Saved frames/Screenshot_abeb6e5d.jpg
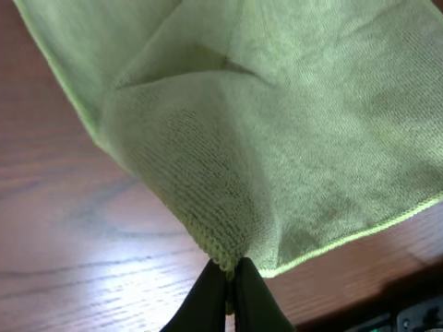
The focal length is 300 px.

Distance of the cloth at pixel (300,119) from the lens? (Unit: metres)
0.241 m.
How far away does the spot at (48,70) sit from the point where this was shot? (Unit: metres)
0.219 m.
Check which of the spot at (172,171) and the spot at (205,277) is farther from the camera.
The spot at (172,171).
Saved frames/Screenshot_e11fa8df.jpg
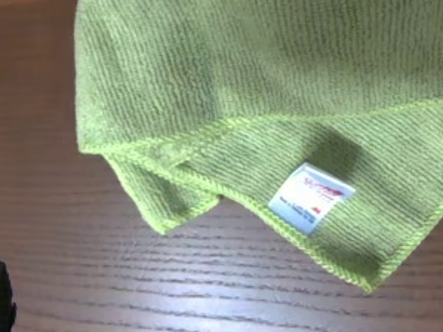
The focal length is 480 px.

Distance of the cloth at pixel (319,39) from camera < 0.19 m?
Yes.
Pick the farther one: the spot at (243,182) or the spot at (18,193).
The spot at (18,193).
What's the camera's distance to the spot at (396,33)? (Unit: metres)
0.139 m.
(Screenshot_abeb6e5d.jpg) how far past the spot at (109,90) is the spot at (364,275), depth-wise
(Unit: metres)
0.086 m.
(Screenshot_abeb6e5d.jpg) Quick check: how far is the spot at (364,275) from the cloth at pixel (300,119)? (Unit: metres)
0.186 m.
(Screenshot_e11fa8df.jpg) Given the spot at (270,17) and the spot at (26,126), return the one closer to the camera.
The spot at (270,17).
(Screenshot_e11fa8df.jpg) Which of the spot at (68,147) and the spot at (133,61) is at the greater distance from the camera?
The spot at (68,147).
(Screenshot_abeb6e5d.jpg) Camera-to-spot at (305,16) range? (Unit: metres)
0.249 m.
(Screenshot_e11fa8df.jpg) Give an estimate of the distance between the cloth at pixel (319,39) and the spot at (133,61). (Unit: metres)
0.060 m.
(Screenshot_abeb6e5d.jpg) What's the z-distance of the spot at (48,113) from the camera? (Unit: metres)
0.222 m.
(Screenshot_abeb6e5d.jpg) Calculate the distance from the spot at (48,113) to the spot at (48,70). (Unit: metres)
0.031 m.
